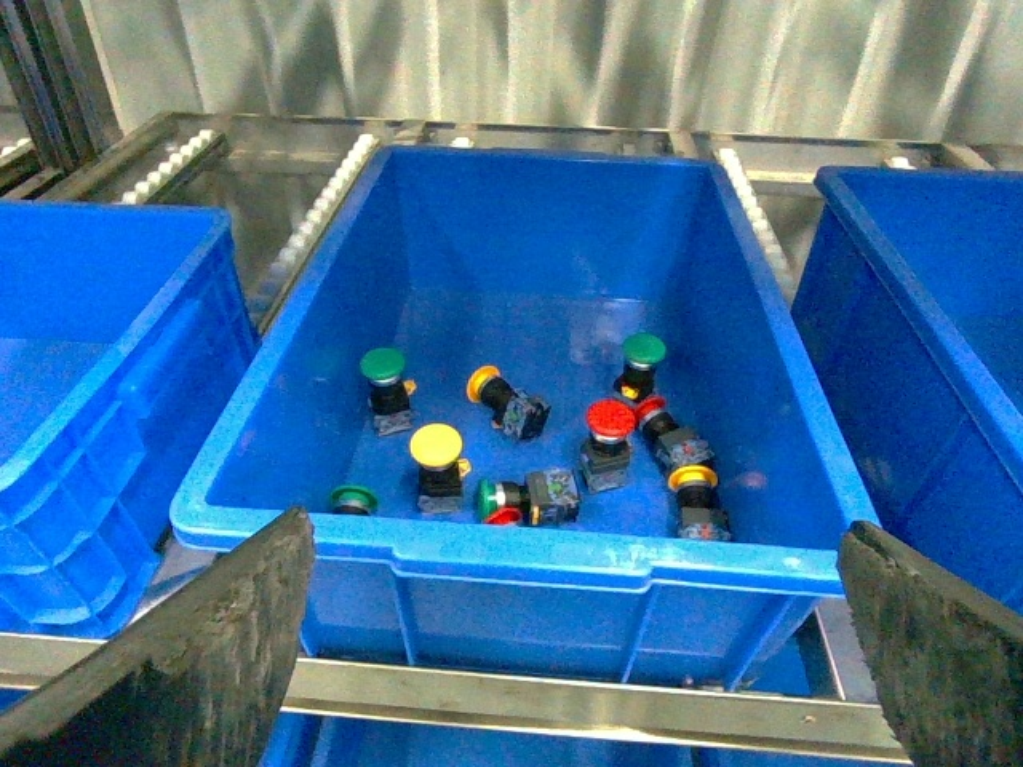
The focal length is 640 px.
Measured across, the yellow button at x=435, y=448 comes to 1.5 inches.
From the look of it, the red button at x=609, y=422 is 19.9 inches from the camera.
